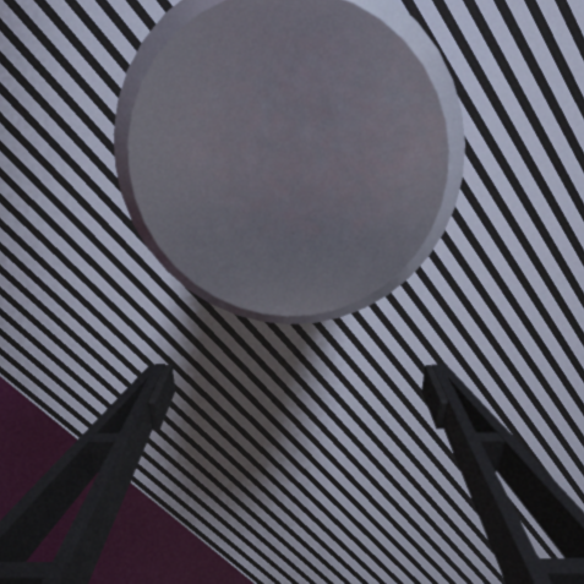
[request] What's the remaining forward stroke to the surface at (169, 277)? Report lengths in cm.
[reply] 11.2 centimetres or so.
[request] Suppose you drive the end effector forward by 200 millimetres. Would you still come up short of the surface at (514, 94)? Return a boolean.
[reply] false
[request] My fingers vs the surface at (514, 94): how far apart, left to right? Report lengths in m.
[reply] Looks like 0.088 metres right.
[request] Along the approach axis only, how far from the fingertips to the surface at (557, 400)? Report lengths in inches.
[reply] The surface at (557, 400): 4.3 inches.
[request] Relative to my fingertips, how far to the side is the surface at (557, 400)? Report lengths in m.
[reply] 0.138 metres right, roughly.
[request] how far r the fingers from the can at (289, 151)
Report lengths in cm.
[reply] Close to 5.7 centimetres.
